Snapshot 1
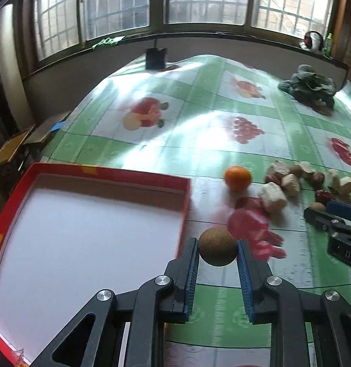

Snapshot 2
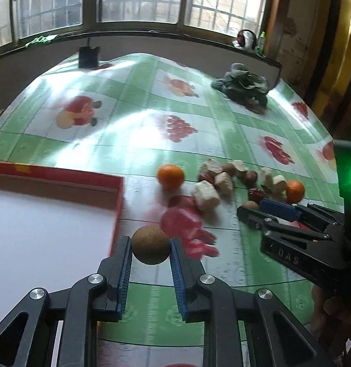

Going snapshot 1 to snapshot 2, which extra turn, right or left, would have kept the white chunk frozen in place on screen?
Left.
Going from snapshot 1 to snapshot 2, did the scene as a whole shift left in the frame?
Yes.
